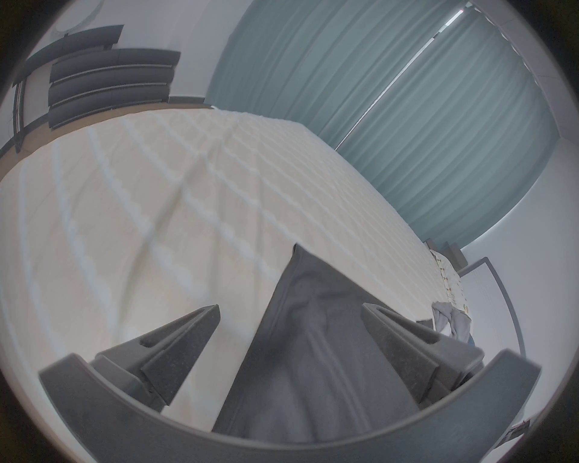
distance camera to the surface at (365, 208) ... 56.6 centimeters
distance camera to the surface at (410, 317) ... 31.1 centimeters
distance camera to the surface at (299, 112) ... 118.3 centimeters
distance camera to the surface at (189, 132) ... 26.7 centimeters
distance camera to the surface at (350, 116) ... 104.9 centimeters
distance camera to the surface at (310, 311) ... 18.0 centimeters
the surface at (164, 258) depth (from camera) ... 13.1 centimeters
